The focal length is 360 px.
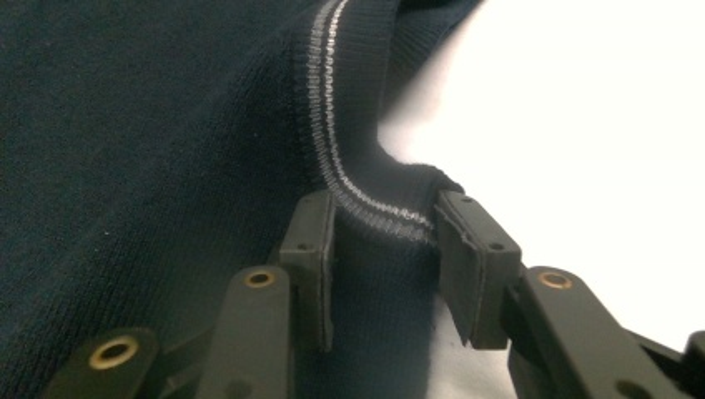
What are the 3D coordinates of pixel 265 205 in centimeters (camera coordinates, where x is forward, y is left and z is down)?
(12.2, 2.9, 0.2)

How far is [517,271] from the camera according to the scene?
7.6 centimetres

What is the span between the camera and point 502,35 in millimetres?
172

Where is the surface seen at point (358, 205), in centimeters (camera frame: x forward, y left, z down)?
(11.6, -0.2, 0.2)

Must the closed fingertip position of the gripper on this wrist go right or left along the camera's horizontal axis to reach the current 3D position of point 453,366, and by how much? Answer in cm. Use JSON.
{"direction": "right", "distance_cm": 2.4}

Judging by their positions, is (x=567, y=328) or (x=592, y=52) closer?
(x=567, y=328)

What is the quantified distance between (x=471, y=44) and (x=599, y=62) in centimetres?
5.7

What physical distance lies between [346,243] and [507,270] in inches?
1.99

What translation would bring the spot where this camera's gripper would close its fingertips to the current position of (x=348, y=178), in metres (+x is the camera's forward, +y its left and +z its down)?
(0.011, 0.010, -0.013)

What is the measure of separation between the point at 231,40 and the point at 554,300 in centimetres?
17.4

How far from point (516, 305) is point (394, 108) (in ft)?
0.359

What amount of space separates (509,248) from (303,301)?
0.046 m

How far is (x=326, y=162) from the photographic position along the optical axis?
122 mm

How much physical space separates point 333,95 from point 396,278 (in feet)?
0.206

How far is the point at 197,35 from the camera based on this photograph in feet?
0.578

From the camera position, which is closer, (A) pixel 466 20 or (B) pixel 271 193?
(B) pixel 271 193

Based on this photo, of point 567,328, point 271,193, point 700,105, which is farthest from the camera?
point 700,105

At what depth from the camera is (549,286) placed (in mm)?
69

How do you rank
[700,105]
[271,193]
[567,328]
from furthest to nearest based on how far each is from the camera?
[700,105]
[271,193]
[567,328]

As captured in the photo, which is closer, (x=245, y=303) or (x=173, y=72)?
(x=245, y=303)

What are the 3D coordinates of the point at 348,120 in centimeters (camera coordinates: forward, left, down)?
(12.6, 0.1, -2.7)

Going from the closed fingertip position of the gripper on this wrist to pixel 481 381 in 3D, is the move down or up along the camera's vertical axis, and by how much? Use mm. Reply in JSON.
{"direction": "down", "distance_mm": 59}

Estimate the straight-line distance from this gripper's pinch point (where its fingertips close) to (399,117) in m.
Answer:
0.066

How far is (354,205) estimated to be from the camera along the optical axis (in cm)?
11.7

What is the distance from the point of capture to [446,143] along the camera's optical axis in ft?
0.502

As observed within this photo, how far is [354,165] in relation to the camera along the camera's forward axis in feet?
0.416

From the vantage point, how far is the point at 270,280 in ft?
0.235
